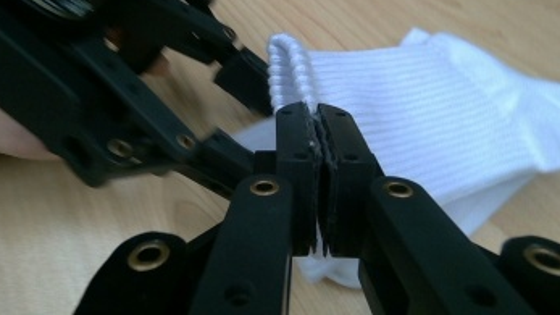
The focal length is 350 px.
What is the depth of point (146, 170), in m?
0.108
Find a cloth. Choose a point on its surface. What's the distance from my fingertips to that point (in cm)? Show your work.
Where the fingertips would meet: pixel (309, 141), depth ≈ 11.2 cm
Cloth: pixel (472, 125), depth ≈ 15.6 cm
Forward = object depth − fingertip depth = 15.6 − 11.2 = 4.4 cm
Right of the fingertips ≈ 7.6 cm
Down from the fingertips ≈ -0.5 cm
Distance = √(forward² + right² + down²) = √(4.4² + 7.6² + (-0.5)²) = 8.8 cm
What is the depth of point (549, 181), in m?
0.171
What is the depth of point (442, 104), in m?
0.168
